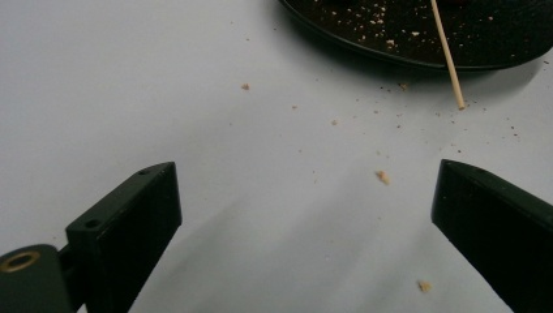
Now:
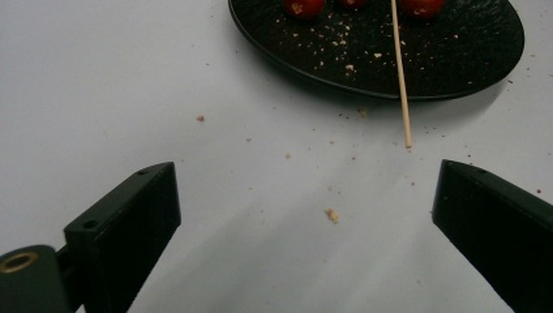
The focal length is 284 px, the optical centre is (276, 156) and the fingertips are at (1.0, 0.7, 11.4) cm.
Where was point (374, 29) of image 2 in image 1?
[409, 11]
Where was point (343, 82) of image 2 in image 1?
[388, 52]
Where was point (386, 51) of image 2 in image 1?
[423, 30]
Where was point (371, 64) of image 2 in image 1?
[410, 41]
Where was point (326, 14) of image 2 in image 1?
out of view
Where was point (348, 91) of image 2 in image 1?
[395, 60]
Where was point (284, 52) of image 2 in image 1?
[326, 26]
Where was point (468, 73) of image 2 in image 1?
[509, 49]
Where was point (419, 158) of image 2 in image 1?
[463, 128]
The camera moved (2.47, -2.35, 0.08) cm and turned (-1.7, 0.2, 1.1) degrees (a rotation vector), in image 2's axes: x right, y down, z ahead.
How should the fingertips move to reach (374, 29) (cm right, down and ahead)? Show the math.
Same point in image 1: (409, 11)
Lens distortion: small
Corrected for the turn = (409, 11) rotated by (1.7, -0.2, -1.1) degrees = (407, -2)
Parallax in x = 407 − 374 = 33 px
Pixels from centre = 407 − 276 = 131 px
Depth = (focal length × move right − pixels from centre × move ahead) / parallax = (284 × 2.47 − 131 × 0.08) / 33 = (701.48 − 10.48) / 33 = 691 / 33 = 20.9 cm
Right of the camera ≈ 7.3 cm
Down from the camera ≈ -9.5 cm
From the fingertips = (right, down, depth) − fingertips = (7.3, -9.5, 20.9) − (1.0, 0.7, 11.4) = (6.3, -10.2, 9.5) cm
Between the fingers? no
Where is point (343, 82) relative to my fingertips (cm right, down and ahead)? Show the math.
Same point in image 1: (388, 52)
Lens distortion: small
Corrected for the turn = (388, 52) rotated by (1.7, -0.2, -1.1) degrees = (386, 40)
Parallax in x = 386 − 343 = 43 px
Pixels from centre = 386 − 276 = 110 px
Depth = (focal length × move right − pixels from centre × move ahead) / parallax = (284 × 2.47 − 110 × 0.08) / 43 = (701.48 − 8.8) / 43 = 692.68 / 43 = 16.1 cm
Right of the camera = (x − centre x) × depth / focal length = (343 − 276) × 16.1 / 284 = 3.8 cm
Down from the camera = (y − centre y) × depth / focal length = (82 − 156) × 16.1 / 284 = -4.2 cm
From the fingertips = (right, down, depth) − fingertips = (3.8, -4.2, 16.1) − (1.0, 0.7, 11.4) = (2.8, -4.9, 4.7) cm
Between the fingers? no
